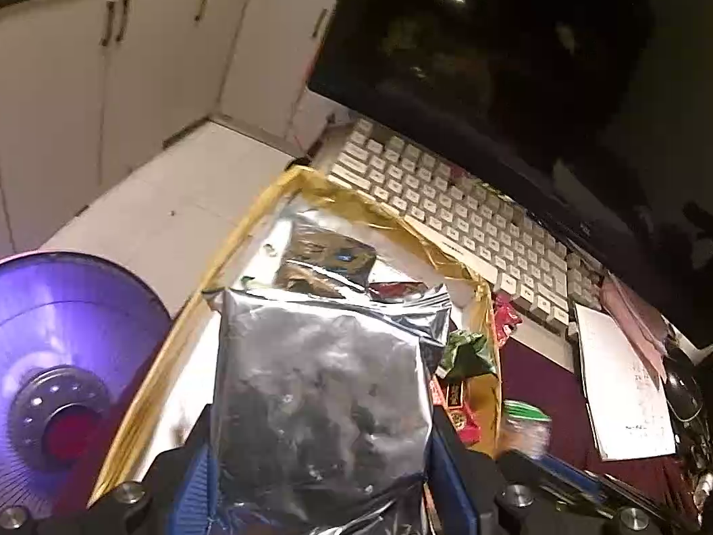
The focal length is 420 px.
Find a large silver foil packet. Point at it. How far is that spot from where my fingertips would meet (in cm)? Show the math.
Where the fingertips would meet: at (321, 421), depth: about 13.1 cm
Large silver foil packet: at (319, 427), depth: about 9.6 cm
Forward = object depth - fingertip depth = 9.6 - 13.1 = -3.5 cm
Right of the fingertips: about 0.0 cm
Down from the fingertips: about -0.8 cm
Distance = sqrt(forward^2 + right^2 + down^2) = sqrt((-3.5)^2 + 0.0^2 + (-0.8)^2) = 3.6 cm
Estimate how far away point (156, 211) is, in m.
1.252
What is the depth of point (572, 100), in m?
0.316
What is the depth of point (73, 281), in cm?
42.9
